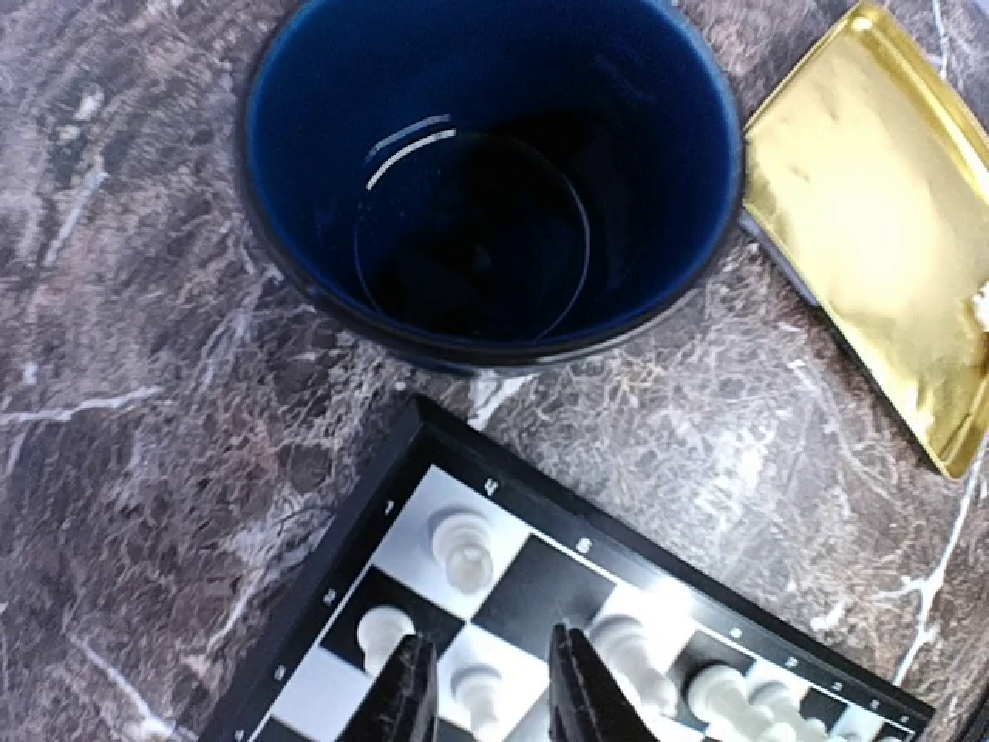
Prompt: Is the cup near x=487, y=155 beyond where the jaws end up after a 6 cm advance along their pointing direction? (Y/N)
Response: Y

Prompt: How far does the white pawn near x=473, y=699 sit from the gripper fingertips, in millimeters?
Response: 57

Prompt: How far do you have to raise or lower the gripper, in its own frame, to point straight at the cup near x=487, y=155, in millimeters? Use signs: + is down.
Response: -85

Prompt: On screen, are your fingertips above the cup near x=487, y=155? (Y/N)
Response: N

